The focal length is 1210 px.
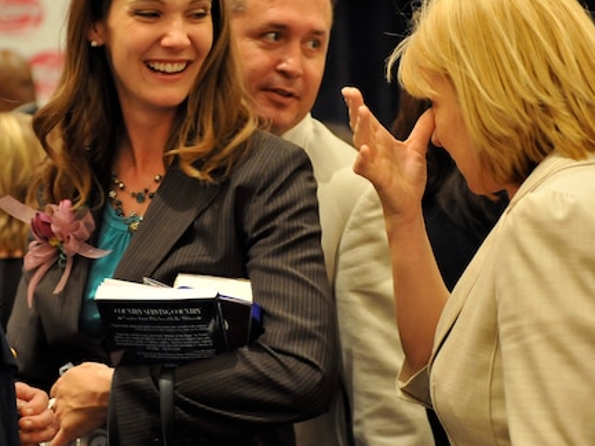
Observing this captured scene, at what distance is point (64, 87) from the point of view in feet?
7.18

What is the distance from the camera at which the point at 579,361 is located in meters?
1.44

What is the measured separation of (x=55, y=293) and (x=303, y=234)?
441 millimetres

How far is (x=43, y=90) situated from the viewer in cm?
520

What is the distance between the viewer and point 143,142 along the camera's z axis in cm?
213

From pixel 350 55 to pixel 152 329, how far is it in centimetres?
427

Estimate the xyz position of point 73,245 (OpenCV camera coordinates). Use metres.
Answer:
(-0.38, 0.04, 2.03)

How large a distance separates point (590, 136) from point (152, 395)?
29.3 inches

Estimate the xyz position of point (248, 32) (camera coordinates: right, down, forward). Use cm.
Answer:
(-10, -39, 250)

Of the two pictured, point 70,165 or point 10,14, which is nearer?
point 70,165

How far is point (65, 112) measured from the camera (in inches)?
85.8

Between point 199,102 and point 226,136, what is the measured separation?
9cm

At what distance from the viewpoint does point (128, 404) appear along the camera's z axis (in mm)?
1825

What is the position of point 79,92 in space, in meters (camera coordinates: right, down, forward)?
(-0.40, -0.24, 2.18)

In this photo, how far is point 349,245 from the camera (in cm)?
220

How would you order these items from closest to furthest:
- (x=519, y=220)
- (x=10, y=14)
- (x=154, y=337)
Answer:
1. (x=519, y=220)
2. (x=154, y=337)
3. (x=10, y=14)

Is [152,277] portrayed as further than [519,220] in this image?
Yes

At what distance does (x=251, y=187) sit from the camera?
6.38 ft

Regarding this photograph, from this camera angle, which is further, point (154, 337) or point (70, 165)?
point (70, 165)

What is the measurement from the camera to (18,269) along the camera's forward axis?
9.92 ft

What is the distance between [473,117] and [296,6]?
916 mm

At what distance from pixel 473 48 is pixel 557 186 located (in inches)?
9.9

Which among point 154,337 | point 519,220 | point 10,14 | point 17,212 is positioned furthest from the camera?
point 10,14
